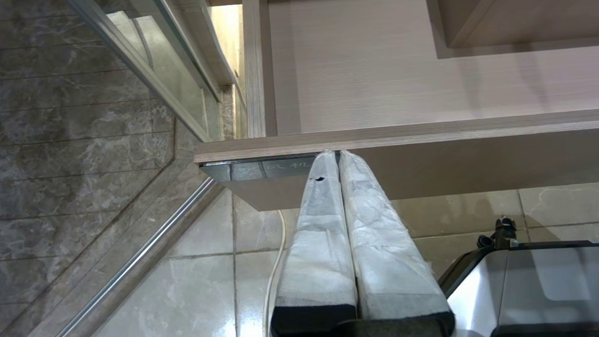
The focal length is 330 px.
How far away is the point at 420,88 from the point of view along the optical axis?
41.2 centimetres

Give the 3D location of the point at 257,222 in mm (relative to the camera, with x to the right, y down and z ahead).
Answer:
(-80, 99, 599)

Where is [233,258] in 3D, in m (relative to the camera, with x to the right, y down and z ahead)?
(-0.119, 0.157, 0.577)

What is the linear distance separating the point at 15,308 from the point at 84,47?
0.496m

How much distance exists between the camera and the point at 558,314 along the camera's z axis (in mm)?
364

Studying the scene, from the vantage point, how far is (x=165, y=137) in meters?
0.628

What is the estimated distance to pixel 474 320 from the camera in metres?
0.365

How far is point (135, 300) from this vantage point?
1.809 ft

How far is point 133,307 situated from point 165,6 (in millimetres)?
466

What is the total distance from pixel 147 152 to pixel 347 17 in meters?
0.424

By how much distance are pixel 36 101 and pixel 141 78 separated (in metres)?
0.480

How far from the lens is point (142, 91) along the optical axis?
0.653m

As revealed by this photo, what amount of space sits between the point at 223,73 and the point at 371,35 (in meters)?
0.286

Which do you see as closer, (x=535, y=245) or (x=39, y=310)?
(x=535, y=245)

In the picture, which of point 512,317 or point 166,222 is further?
point 166,222

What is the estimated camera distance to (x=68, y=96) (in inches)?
25.44

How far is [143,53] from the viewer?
0.330m

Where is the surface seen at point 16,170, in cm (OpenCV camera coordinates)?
(-51.5, 0.5, 60.0)

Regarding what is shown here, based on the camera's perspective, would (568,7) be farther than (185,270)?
No

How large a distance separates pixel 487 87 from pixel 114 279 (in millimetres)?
619

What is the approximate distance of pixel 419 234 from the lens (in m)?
0.589
